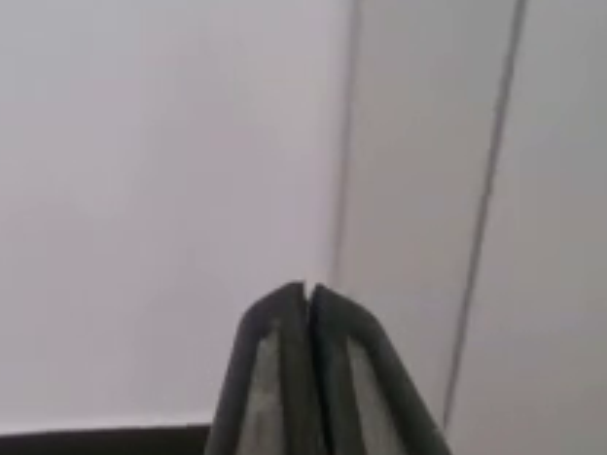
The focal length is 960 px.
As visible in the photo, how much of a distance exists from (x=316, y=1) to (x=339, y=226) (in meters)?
0.149

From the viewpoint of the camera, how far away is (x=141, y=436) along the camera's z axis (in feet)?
2.317

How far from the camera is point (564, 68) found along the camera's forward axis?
404mm

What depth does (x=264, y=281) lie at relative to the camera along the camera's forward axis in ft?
2.224

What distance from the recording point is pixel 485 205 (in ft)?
1.400

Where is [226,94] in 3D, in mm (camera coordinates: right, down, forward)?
(-52, -83, 619)

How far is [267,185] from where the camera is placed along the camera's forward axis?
2.133 ft

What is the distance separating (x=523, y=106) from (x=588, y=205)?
62 millimetres

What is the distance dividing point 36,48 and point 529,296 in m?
0.333

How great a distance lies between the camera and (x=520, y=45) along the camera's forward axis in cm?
39.4

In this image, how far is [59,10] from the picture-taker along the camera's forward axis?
58.0 cm

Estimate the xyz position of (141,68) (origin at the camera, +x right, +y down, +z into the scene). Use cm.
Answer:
(-10.4, -9.8, 60.2)

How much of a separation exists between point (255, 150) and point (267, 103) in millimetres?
32

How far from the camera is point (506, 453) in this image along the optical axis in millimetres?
502

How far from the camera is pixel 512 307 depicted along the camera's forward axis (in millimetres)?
456

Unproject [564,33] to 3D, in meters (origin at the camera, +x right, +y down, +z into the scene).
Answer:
(0.102, -0.075, 0.396)
